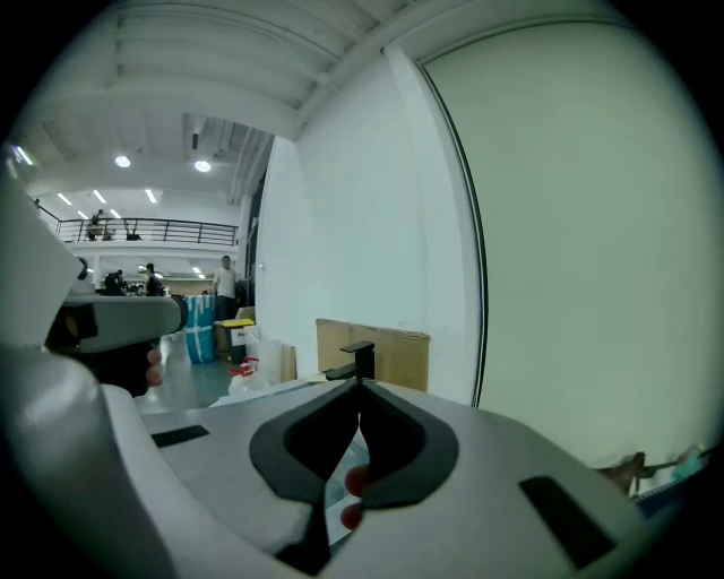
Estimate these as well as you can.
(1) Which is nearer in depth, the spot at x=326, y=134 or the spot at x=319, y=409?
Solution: spot at x=319, y=409
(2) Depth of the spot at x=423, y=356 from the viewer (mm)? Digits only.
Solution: 428
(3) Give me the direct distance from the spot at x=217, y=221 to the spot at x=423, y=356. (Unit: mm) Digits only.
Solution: 7563
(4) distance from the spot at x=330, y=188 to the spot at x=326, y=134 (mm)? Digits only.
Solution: 563
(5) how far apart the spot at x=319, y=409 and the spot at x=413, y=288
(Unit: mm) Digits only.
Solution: 472
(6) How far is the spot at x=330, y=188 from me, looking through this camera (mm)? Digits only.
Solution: 851
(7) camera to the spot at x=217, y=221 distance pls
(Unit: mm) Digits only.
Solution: 4906
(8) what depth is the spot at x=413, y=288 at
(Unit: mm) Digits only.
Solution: 501
